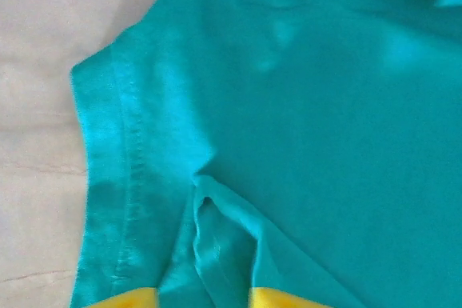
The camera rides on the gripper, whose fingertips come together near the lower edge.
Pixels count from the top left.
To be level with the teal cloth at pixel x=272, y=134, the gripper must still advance 73 mm.
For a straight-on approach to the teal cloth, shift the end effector 32 mm to the right and 30 mm up.
